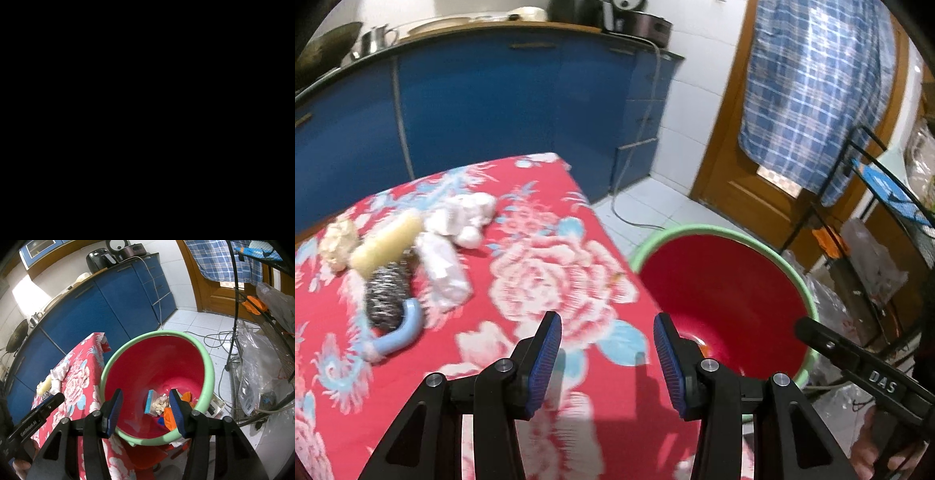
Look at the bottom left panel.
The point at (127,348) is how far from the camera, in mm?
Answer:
Depth: 293 mm.
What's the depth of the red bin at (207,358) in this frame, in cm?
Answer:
Estimated at 15.5 cm.
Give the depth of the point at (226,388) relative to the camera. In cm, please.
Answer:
Close to 57.2 cm.
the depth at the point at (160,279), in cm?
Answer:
Estimated at 96.4 cm.
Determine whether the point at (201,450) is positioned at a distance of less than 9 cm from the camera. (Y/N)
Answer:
Y
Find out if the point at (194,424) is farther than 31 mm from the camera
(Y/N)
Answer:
Y
